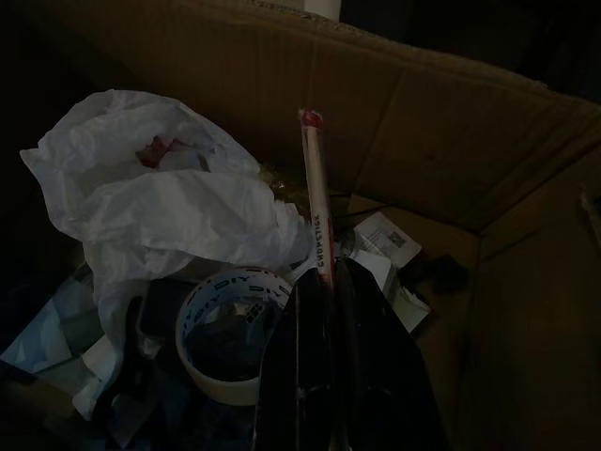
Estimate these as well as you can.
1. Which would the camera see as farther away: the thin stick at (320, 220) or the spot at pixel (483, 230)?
The spot at pixel (483, 230).
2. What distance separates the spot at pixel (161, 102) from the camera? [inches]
11.3 inches.
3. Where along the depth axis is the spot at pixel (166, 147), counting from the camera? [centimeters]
28.5 centimeters.
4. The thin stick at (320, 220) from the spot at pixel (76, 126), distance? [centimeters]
23.1 centimeters.
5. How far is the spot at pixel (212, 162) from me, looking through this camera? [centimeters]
30.6 centimeters.
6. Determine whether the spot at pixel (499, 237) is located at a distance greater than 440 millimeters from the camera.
No.
